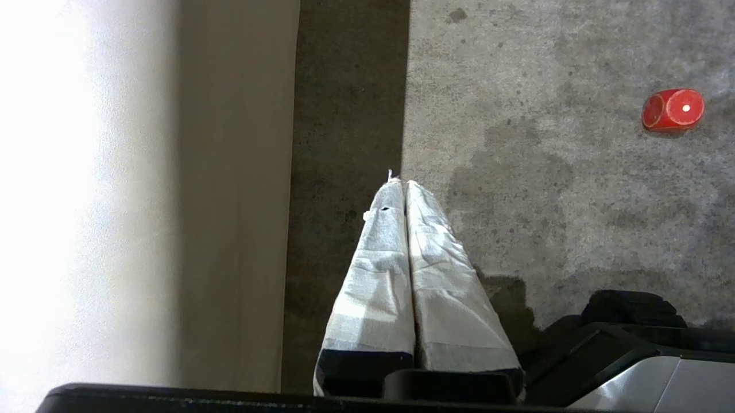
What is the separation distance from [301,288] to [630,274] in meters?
0.498

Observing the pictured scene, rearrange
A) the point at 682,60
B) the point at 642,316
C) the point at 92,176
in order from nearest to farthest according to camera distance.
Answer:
the point at 92,176
the point at 642,316
the point at 682,60

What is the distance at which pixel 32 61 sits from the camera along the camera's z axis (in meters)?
0.128

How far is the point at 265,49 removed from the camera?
261mm

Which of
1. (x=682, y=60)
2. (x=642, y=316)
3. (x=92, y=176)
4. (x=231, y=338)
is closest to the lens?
(x=92, y=176)

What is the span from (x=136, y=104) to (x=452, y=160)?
469 millimetres

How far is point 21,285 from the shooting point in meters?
0.136

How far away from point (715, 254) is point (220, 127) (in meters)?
0.698

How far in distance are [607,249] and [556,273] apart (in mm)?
83

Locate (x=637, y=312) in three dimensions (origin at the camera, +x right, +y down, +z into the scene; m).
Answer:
(0.333, 0.122, 0.459)

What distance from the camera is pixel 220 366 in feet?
0.685

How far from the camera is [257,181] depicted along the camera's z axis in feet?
0.849

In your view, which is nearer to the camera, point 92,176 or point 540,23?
point 92,176

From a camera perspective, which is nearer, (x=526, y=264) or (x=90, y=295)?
(x=90, y=295)

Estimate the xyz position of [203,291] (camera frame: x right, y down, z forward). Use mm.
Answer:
(-80, 38, 182)

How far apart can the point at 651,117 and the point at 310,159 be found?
1.597 ft

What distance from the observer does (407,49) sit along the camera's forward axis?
21.51 inches

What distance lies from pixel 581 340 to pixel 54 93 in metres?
0.447

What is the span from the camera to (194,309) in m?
0.175

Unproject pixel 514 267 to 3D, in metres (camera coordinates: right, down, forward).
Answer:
(0.221, 0.080, 0.563)

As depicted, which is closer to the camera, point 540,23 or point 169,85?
point 169,85

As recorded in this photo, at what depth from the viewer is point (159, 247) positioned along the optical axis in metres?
0.150

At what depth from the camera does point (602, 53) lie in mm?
537
